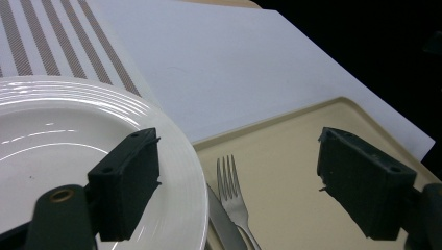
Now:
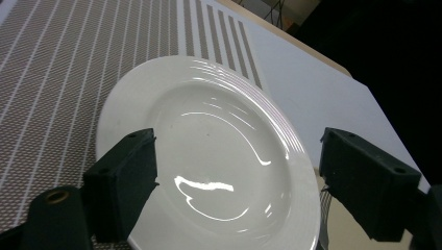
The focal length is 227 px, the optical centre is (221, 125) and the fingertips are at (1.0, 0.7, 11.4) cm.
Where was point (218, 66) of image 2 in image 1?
[25, 80]
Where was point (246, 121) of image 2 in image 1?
[101, 134]
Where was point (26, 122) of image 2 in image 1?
out of view
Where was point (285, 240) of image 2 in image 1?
out of view
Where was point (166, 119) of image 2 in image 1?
out of view
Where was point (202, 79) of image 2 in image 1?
out of view
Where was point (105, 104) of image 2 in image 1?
out of view
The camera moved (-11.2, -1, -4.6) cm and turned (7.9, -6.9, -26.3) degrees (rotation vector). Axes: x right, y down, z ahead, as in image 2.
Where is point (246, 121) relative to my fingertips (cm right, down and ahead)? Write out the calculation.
In image 1: (101, 134)
Lens distortion: small
With the camera's turn undone = (101, 134) rotated by (-7.9, 6.9, 26.3) degrees = (134, 118)
Parallax in x = 134 − 246 = -112 px
Pixels from centre = 134 − 221 = -87 px
Depth = (focal length × move right − pixels from centre × move ahead) ÷ parallax = (227 × (-11.2) − (-87) × (-4.6)) ÷ (-112) = (-2542.4 − 400.2) ÷ (-112) = -2942.6 ÷ (-112) = 26.3 cm
Right of the camera = (x − centre x) × depth ÷ focal length = (246 − 221) × 26.3 ÷ 227 = 2.9 cm
Down from the camera = (y − centre y) × depth ÷ focal length = (121 − 125) × 26.3 ÷ 227 = -0.5 cm
Offset = (right, down, depth) − fingertips = (2.9, -0.5, 26.3) − (1.0, 0.7, 11.4) = (1.9, -1.2, 14.9) cm
Between the fingers? no
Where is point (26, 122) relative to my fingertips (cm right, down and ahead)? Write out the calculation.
In image 1: out of view, so can't triangulate
Depth by eye ≈ 14.9 cm
Right of the camera = (x − centre x) × depth ÷ focal length = (26 − 221) × 14.9 ÷ 227 = -12.8 cm
Down from the camera = (y − centre y) × depth ÷ focal length = (122 − 125) × 14.9 ÷ 227 = -0.2 cm
Offset = (right, down, depth) − fingertips = (-12.8, -0.2, 14.9) − (1.0, 0.7, 11.4) = (-13.8, -0.9, 3.5) cm
Between the fingers? no
